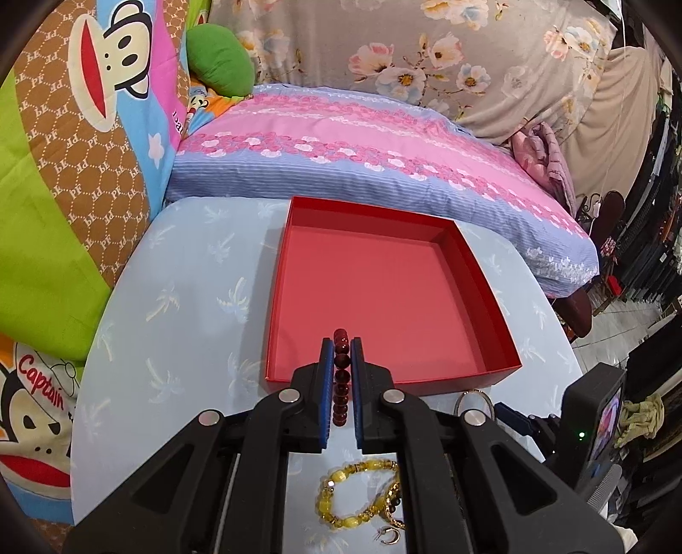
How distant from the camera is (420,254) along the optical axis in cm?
37.2

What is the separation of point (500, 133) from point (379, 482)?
4.593 ft

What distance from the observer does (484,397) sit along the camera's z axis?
0.234 meters

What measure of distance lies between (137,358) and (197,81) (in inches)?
31.87

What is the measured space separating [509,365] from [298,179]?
1.370 ft

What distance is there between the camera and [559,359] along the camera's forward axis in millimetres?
282

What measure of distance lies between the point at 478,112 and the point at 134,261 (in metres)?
1.394

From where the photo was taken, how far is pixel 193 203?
365 millimetres

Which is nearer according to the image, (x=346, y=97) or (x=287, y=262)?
(x=287, y=262)

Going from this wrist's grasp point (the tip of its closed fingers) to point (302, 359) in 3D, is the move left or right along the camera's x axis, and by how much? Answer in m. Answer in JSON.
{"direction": "left", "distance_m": 0.036}

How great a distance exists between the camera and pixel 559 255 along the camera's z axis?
0.535 metres

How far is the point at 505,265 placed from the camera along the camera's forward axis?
1.325 ft

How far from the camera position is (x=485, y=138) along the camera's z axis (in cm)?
102.1

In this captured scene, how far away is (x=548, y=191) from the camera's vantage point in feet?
2.722

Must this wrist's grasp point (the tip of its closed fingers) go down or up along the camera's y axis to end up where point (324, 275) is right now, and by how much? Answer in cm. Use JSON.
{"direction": "up", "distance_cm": 3.6}

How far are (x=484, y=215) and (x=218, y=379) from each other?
0.560 meters

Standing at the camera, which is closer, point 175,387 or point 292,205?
point 175,387

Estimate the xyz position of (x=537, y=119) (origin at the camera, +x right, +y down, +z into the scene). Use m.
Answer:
(0.941, -0.754, 0.818)

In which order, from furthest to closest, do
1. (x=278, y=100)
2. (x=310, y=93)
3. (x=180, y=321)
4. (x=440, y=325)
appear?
(x=310, y=93) → (x=278, y=100) → (x=440, y=325) → (x=180, y=321)

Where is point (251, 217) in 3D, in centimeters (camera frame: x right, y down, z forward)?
(-13.2, -8.8, 36.4)

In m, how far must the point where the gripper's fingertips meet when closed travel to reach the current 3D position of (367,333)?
0.143

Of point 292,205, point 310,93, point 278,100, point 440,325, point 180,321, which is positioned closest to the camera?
point 180,321

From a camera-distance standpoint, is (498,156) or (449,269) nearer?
(449,269)

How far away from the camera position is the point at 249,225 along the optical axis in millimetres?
351

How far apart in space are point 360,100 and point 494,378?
1073 millimetres

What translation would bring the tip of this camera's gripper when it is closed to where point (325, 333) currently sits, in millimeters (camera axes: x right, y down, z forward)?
(-16, 22, 129)

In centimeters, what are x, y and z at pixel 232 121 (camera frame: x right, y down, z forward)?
(-27.5, -39.2, 53.6)
